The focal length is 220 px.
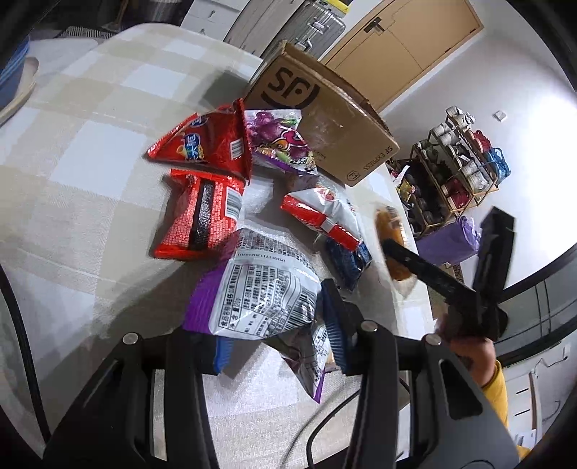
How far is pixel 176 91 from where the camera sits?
0.225 metres

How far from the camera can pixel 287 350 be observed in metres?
0.104

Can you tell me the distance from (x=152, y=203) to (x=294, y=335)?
0.139 meters

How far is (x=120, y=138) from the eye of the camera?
15.1 centimetres

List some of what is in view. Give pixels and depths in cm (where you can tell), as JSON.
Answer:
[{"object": "blue packet", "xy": [346, 258], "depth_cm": 21.5}, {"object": "checked tablecloth", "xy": [72, 180]}, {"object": "purple-and-white bag", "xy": [267, 289], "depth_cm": 9.2}, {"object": "white-and-red bag", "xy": [325, 213], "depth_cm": 17.2}, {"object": "purple candy bag", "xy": [278, 141], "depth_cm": 19.4}]

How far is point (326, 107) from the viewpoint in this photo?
0.224m

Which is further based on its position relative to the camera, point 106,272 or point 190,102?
point 190,102

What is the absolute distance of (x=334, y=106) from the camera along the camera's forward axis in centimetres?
22.2

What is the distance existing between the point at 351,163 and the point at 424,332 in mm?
315

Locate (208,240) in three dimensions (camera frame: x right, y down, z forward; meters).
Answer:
(-0.052, 0.008, 0.143)

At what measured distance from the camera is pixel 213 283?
9.0 cm

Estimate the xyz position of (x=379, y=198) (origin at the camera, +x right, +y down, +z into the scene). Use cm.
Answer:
(18.8, -6.2, 41.6)

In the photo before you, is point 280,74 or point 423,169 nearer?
point 280,74

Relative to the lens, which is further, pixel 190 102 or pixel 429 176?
pixel 429 176

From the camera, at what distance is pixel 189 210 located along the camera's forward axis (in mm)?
141

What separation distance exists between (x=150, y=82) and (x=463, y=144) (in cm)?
233.7

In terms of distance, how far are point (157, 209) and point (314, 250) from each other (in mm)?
155

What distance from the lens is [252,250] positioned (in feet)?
0.349
